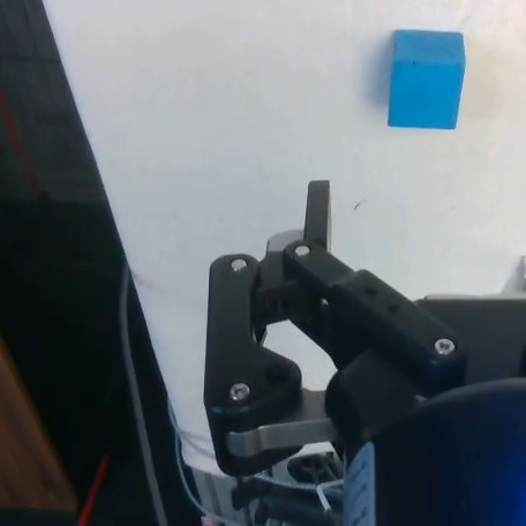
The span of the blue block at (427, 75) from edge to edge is 5 centimetres.
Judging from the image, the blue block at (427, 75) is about 7 centimetres long.
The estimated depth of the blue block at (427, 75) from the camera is 47 centimetres.
